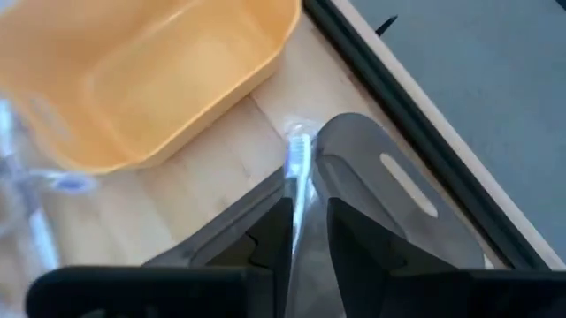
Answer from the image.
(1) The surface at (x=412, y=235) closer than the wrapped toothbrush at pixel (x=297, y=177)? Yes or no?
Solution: No
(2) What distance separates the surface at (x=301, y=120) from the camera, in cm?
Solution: 27.3 centimeters
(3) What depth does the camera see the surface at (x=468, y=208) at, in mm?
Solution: 249 millimeters
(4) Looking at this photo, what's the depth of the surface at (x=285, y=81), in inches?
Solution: 11.0 inches
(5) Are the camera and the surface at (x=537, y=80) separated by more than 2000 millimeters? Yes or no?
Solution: No
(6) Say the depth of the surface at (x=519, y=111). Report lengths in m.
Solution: 1.026 meters
